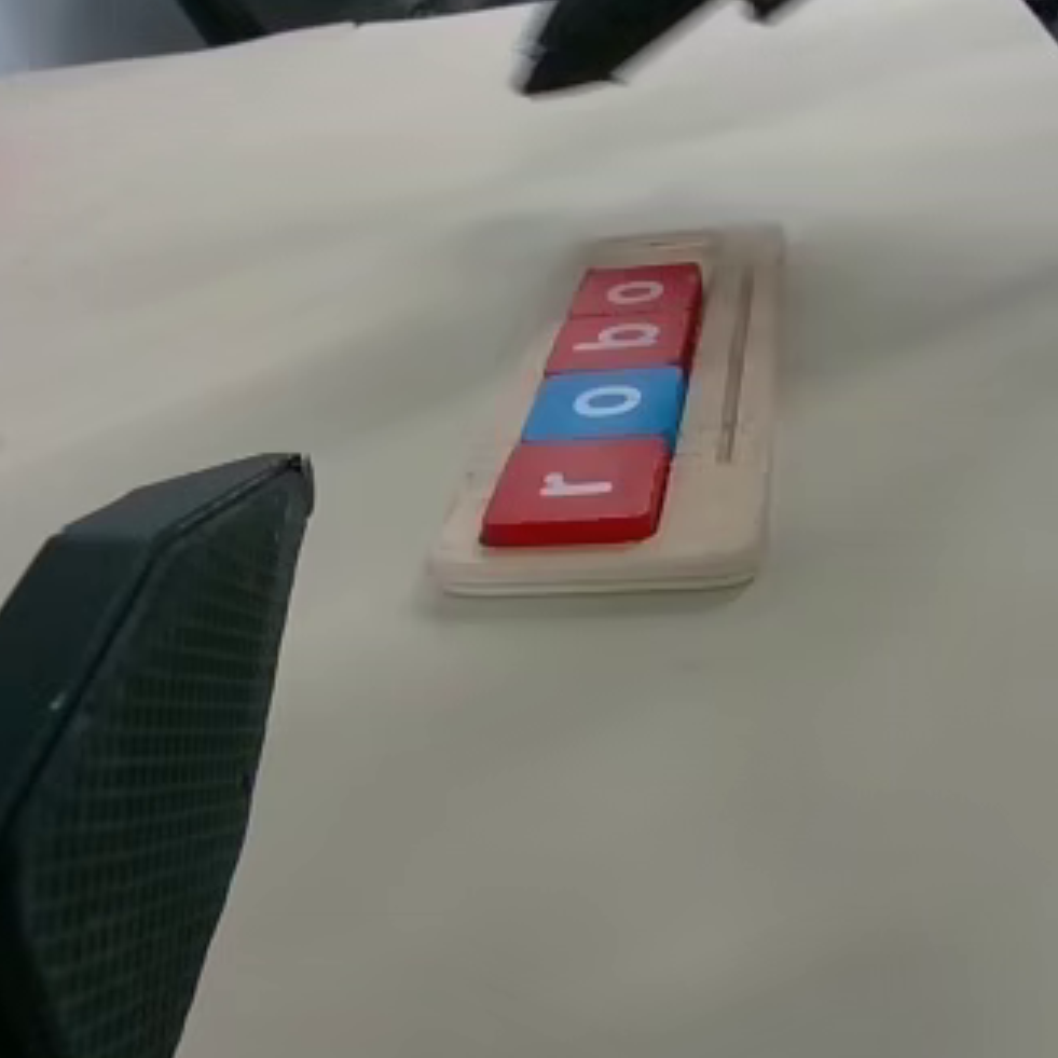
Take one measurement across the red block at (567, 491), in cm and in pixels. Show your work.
True size ≈ 2.9 cm
Edges: (496, 491), (664, 491)
Size in pixels = 664 − 496 = 168 px
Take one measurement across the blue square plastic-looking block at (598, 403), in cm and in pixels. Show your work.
True size ≈ 2.9 cm
Edges: (535, 402), (681, 406)
Size in pixels = √((681 − 535)² + (406 − 402)²) = 146 px
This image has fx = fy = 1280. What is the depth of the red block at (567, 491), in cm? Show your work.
Distance from the camera = focal length × true size / size in pixels = 1280 × 2.9 / 168 = 22.1 cm
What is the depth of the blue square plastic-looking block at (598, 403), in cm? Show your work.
Distance from the camera = focal length × true size / size in pixels = 1280 × 2.9 / 146 = 25.4 cm
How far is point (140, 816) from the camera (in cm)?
6.8
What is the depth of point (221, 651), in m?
0.08
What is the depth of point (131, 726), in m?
0.07
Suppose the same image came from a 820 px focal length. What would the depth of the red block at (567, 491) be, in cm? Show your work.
Distance from the camera = focal length × true size / size in pixels = 820 × 2.9 / 168 = 14.2 cm
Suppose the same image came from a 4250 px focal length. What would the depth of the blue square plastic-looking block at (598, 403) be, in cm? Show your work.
Distance from the camera = focal length × true size / size in pixels = 4250 × 2.9 / 146 = 84.4 cm
